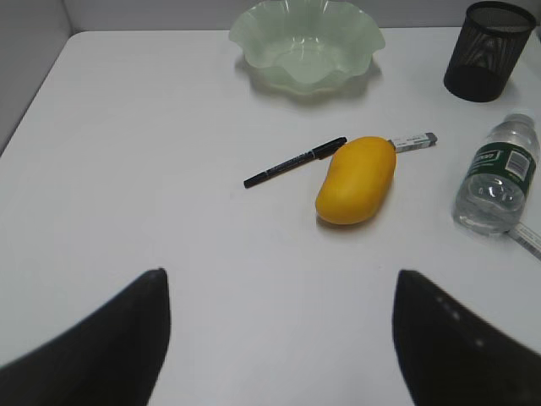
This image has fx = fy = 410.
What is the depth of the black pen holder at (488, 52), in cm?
50.6
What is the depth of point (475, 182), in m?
0.408
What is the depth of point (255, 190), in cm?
46.4
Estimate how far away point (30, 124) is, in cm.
53.9
